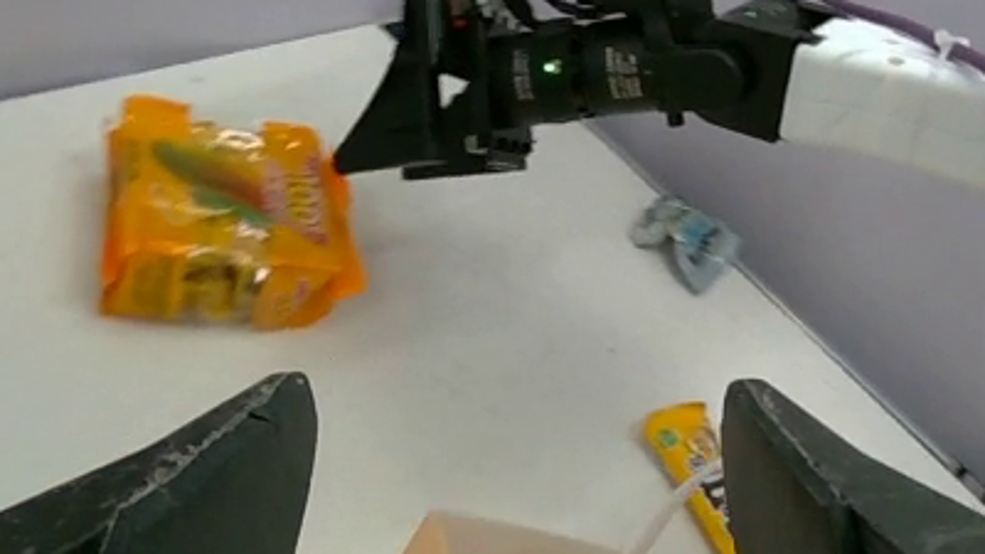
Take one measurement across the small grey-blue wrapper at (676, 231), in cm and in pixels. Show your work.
True size ≈ 8.7 cm
Endpoints: (649, 207), (723, 273)
Size in the image = √((723 - 649)² + (273 - 207)²) = 99 px
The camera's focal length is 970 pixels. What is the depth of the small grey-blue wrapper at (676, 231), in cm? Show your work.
Distance = focal length · true size / size in the image = 970 · 8.7 / 99 = 85.2 cm
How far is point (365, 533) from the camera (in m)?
0.58
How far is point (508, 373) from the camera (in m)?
0.71
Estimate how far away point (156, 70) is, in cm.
76.9
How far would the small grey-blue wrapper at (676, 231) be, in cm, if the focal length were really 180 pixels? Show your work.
Distance = focal length · true size / size in the image = 180 · 8.7 / 99 = 15.8 cm
